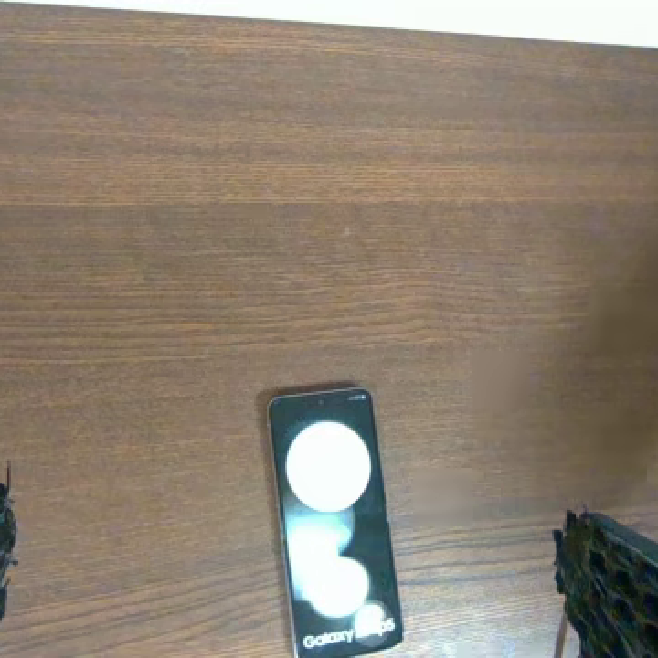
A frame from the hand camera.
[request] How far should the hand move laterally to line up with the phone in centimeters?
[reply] Right 2.1 centimetres
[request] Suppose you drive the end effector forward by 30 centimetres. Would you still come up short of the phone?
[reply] No
